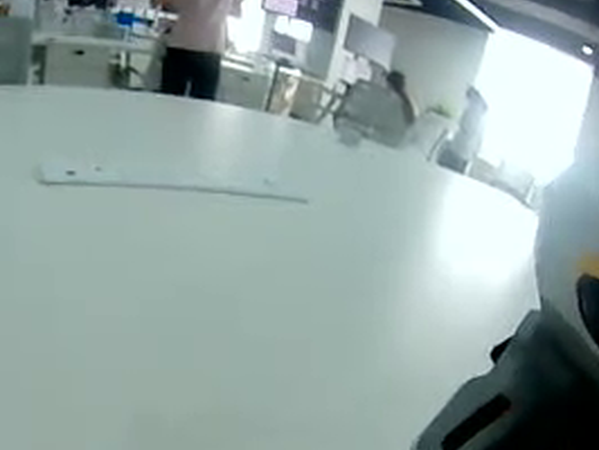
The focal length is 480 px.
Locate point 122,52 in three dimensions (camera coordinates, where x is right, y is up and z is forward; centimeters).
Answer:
(-109.8, 125.5, 304.5)

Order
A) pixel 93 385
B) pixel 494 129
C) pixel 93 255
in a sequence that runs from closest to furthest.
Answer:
pixel 93 385 → pixel 93 255 → pixel 494 129

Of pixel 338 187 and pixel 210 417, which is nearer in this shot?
pixel 210 417

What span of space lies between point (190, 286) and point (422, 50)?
632.2 centimetres

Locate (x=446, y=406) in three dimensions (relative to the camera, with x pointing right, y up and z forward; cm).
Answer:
(5.5, -5.7, 15.4)

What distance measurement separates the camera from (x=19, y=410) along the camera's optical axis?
0.162m

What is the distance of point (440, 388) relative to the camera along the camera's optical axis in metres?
0.309

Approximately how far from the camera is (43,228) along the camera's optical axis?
1.024 ft

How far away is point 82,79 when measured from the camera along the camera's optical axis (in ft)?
9.058

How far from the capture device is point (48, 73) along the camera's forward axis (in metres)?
2.626

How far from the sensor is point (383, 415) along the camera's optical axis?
0.258 m

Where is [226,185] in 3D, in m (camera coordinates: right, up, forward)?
(-0.078, 0.043, 0.525)

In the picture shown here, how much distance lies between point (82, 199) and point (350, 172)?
0.540 meters

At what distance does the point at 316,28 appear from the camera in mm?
3836

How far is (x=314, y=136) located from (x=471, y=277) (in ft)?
1.992

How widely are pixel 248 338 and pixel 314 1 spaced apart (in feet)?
12.943

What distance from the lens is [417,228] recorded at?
67.0 cm

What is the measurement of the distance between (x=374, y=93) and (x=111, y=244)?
347.0 cm

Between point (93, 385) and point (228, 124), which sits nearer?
point (93, 385)

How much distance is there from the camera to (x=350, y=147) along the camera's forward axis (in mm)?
1129

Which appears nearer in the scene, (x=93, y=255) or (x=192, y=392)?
(x=192, y=392)

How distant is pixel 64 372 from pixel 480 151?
207.89 inches

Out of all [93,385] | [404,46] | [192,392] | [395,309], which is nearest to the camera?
[93,385]
